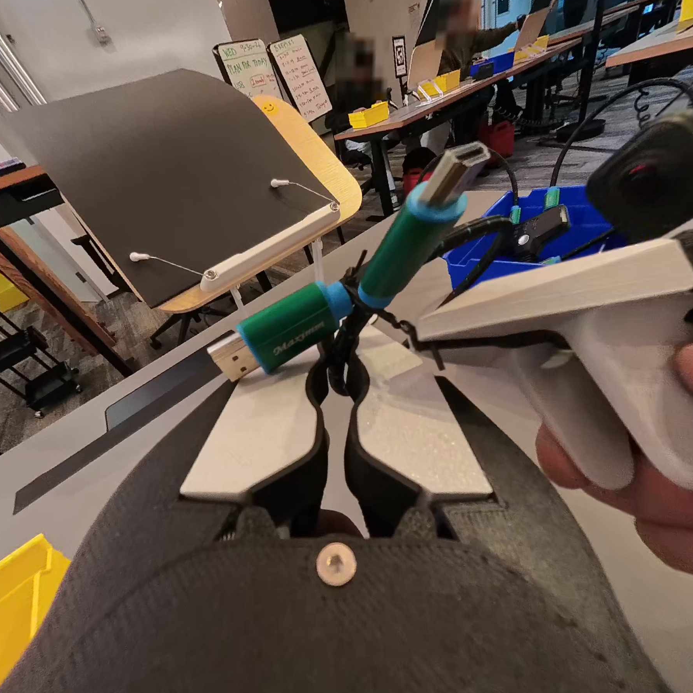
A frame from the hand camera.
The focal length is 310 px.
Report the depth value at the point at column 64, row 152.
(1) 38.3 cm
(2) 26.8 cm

(1) 38.3 cm

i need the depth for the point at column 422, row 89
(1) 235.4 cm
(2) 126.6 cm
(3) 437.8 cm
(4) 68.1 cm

(1) 235.4 cm

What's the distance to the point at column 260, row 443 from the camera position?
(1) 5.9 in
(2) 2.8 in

(2) 2.8 in

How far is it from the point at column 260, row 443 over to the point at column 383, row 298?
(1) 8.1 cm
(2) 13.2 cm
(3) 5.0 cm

(3) 5.0 cm

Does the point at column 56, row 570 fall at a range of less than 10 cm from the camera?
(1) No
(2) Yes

(1) No

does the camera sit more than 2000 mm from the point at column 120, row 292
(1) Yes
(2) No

(1) Yes

